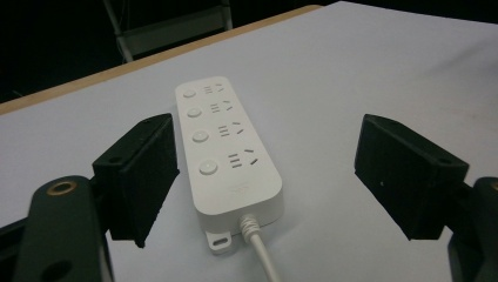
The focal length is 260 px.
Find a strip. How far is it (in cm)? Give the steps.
Position in the image: (227, 149)
Endpoints: (188, 173), (264, 146)
Apparent size = sqrt((264 - 188)**2 + (173 - 146)**2) = 81 px
Real size ~ 6.8 cm
Depth = focal length * real size / apparent size = 260 * 6.8 / 81 = 21.8 cm
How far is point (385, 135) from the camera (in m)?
0.09
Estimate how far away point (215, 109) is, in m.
0.28
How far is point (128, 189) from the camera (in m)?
0.07
